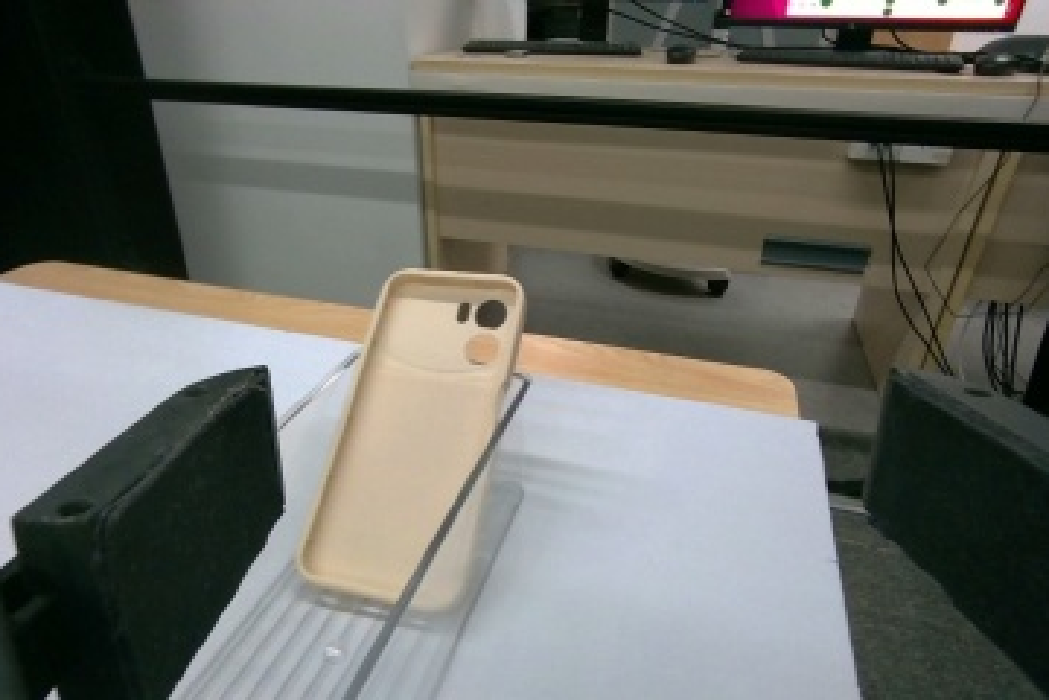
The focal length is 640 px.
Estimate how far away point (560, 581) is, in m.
0.29
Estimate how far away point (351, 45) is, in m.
1.42
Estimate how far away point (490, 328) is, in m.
0.34
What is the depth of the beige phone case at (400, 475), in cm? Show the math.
Physical size ~ 16.8 cm
Edges: (362, 596), (465, 274)
Apparent size = sqrt((465 - 362)**2 + (596 - 274)**2) = 338 px
Distance = focal length * physical size / apparent size = 640 * 16.8 / 338 = 31.8 cm
